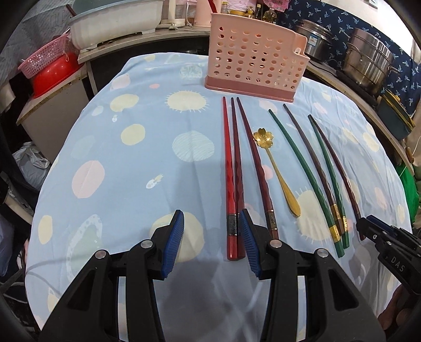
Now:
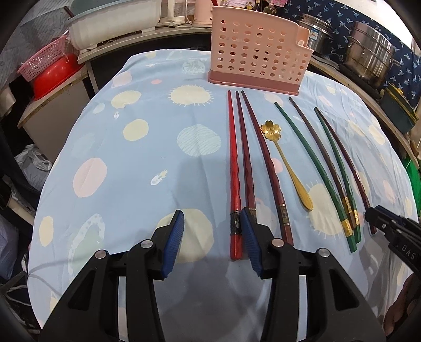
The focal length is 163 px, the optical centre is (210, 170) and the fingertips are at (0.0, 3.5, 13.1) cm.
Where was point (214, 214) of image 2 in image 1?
[205, 217]
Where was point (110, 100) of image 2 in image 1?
[109, 103]
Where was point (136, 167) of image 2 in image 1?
[132, 171]
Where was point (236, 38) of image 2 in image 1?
[234, 45]
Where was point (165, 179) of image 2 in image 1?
[160, 183]
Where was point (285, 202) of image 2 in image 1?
[273, 207]
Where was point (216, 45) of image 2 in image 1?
[214, 51]
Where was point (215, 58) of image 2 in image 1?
[212, 64]
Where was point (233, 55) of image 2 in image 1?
[229, 62]
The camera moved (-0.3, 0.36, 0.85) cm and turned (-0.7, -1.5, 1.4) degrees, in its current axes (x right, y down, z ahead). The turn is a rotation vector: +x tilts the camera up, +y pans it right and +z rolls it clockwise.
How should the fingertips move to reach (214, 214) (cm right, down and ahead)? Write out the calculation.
Same point in image 1: (205, 217)
Lens distortion: small
Without the rotation = (205, 217) rotated by (0.7, 1.5, -1.4) degrees = (210, 215)
Shift in x = 210 - 214 = -4 px, too small to triangulate
Depth ≈ 13.1 cm
Right of the camera = (x - centre x) * depth / focal length = (214 - 210) * 13.1 / 163 = 0.3 cm
Down from the camera = (y - centre y) * depth / focal length = (214 - 170) * 13.1 / 163 = 3.5 cm
From the fingertips = (right, down, depth) - fingertips = (0.3, 3.5, 13.1) - (0.0, 3.5, 13.1) = (0.3, 0.0, 0.0) cm
Is that point where the fingertips would close? yes
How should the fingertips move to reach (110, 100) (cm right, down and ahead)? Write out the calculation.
Same point in image 1: (109, 103)
Lens distortion: too large to triangulate
Depth ≈ 21.9 cm
Right of the camera ≈ -17.2 cm
Down from the camera ≈ -12.1 cm
From the fingertips = (right, down, depth) - fingertips = (-17.2, -12.1, 21.9) - (0.0, 3.5, 13.1) = (-17.2, -15.6, 8.8) cm
Is that point where the fingertips would close? no
